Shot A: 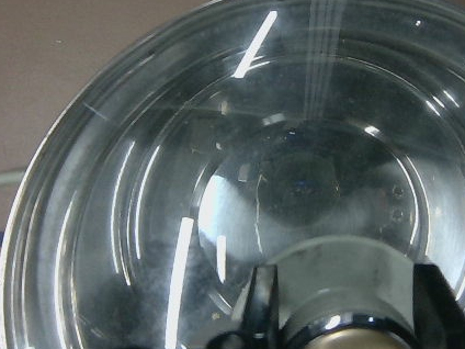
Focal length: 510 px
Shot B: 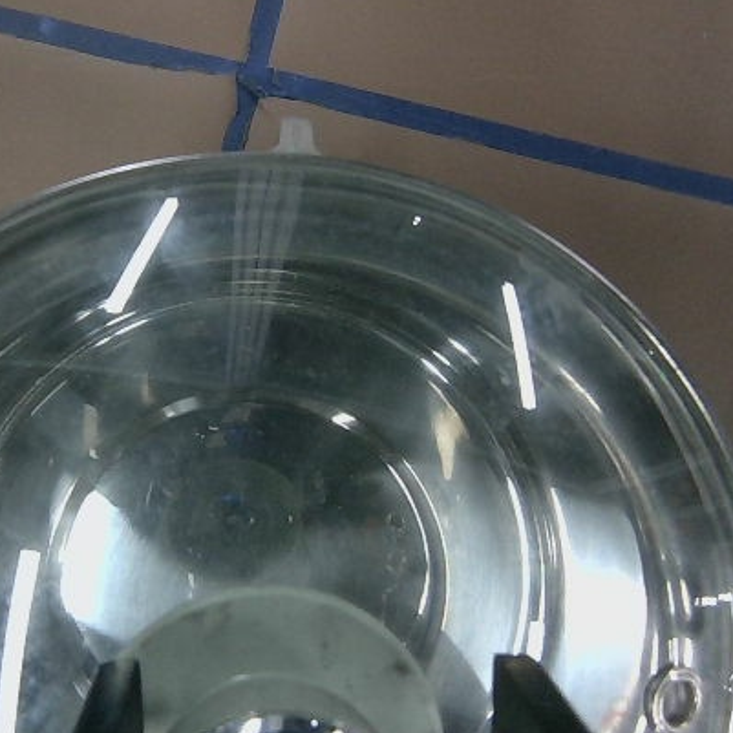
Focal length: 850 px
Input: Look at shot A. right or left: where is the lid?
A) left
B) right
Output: B
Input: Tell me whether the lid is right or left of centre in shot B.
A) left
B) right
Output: A
